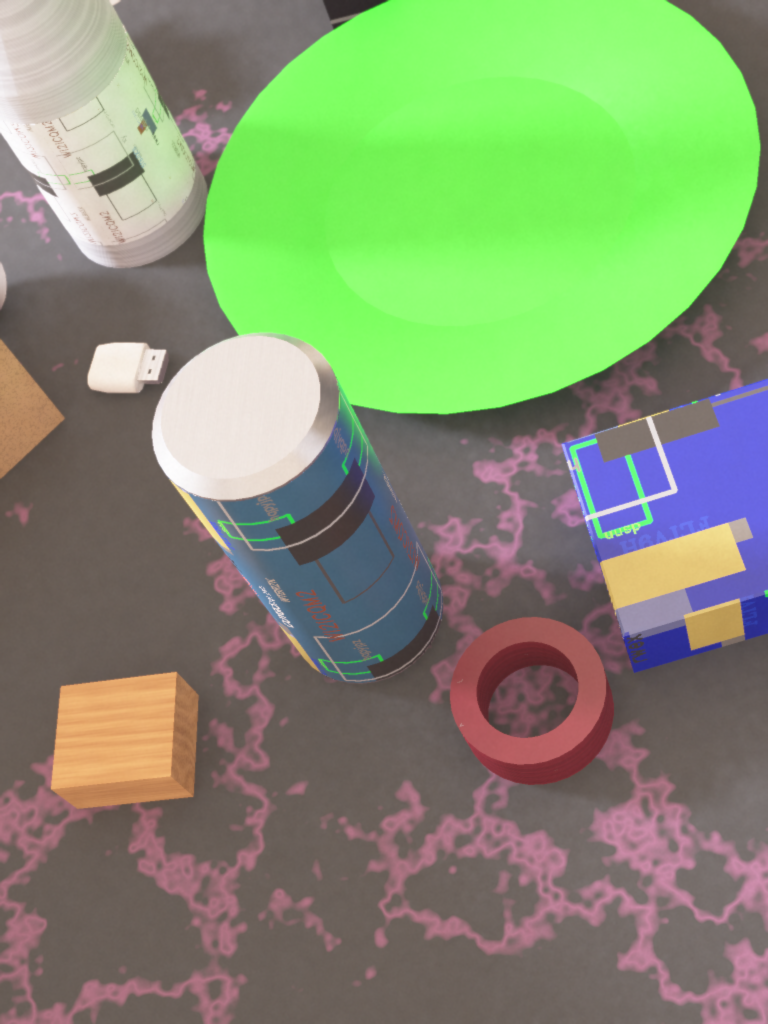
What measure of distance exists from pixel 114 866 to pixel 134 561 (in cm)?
11.3

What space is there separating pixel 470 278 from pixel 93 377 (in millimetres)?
151

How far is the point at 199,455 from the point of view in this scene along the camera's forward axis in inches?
15.78

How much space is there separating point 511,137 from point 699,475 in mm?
190

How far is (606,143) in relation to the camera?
1.926ft

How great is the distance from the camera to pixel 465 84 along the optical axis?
0.621 meters

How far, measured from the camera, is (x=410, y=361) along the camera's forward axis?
55.2 cm

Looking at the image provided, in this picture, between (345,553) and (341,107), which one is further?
(341,107)

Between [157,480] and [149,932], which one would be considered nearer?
[149,932]

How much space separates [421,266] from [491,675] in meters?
0.176

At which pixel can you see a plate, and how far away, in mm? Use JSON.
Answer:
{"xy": [483, 194], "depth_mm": 590}

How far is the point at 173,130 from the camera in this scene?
23.66 inches

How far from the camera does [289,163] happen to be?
0.616m

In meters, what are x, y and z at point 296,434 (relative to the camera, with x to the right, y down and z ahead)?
(-0.023, -0.020, 0.396)

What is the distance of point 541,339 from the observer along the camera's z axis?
0.542 m

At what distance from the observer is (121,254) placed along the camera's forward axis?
618mm

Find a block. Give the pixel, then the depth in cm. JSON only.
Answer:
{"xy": [126, 741], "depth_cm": 49.5}

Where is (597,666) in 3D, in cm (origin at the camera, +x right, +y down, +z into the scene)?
(6.6, 4.8, 46.8)

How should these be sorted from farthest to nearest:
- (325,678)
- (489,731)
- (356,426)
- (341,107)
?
1. (341,107)
2. (325,678)
3. (489,731)
4. (356,426)
